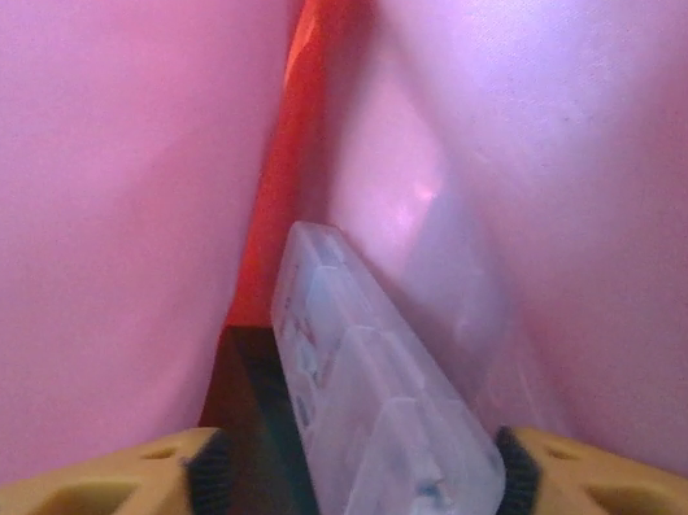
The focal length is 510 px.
Operator: How far off are the gripper fingertips from the box at (382,427)? Report lengths in mm. No need to be exact. Reply in plain English.
Robot: Distance is 7 millimeters.
